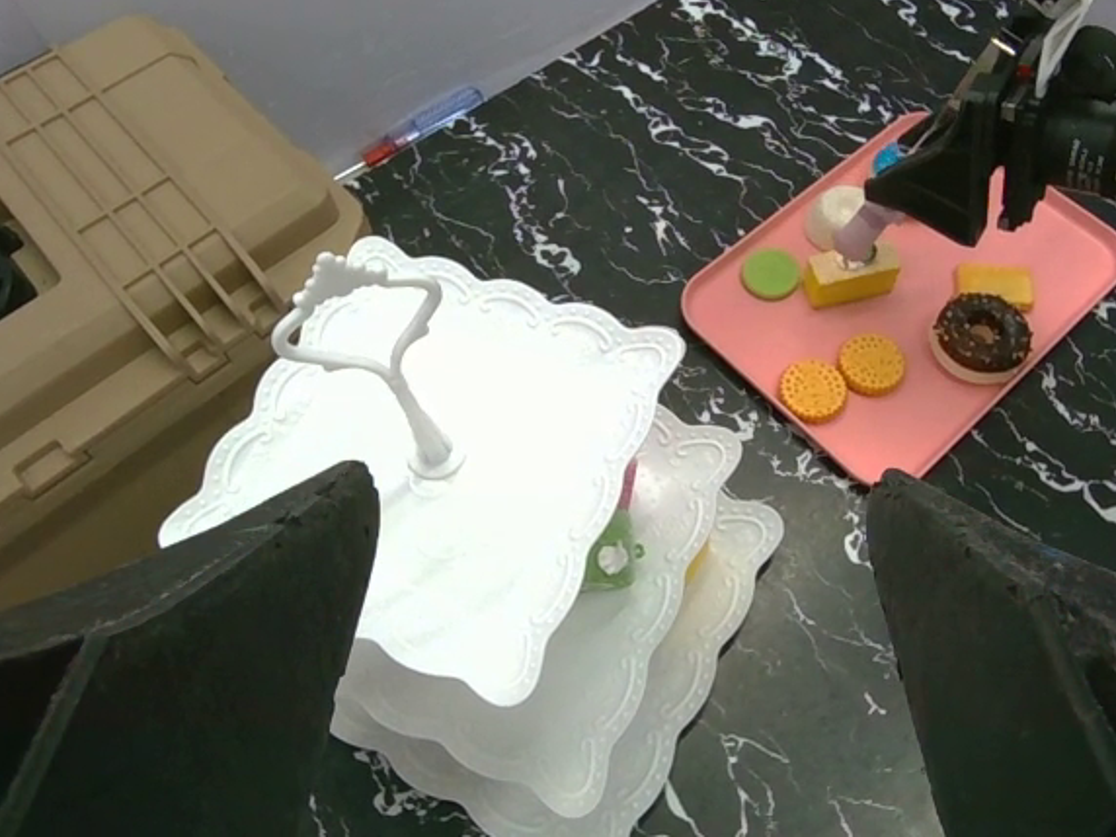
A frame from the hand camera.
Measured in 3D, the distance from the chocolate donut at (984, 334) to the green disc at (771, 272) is 160 millimetres.
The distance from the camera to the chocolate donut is 601 millimetres.
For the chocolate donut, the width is 68 millimetres.
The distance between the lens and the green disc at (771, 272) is 648 millimetres.
